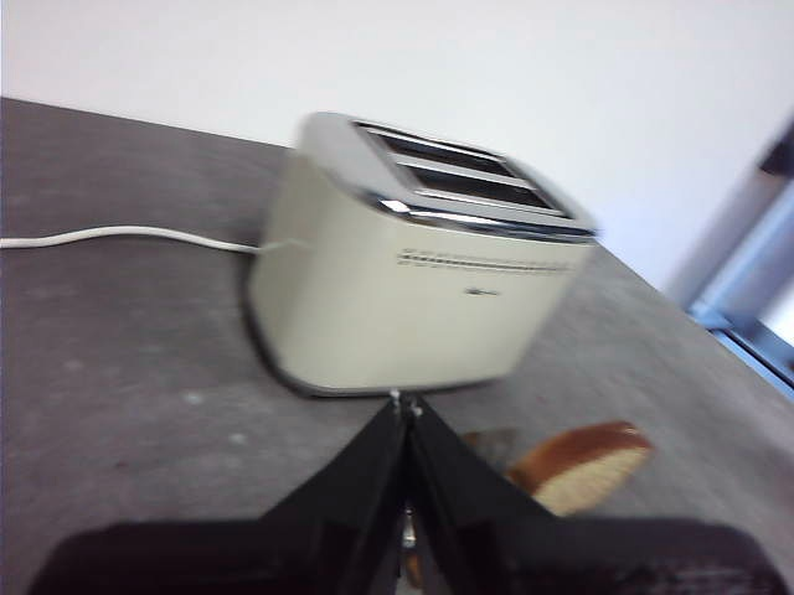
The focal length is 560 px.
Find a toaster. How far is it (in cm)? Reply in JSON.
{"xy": [417, 257], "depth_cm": 36.5}
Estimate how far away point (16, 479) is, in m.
0.304
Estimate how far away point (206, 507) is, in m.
0.333
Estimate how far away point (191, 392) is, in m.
0.397
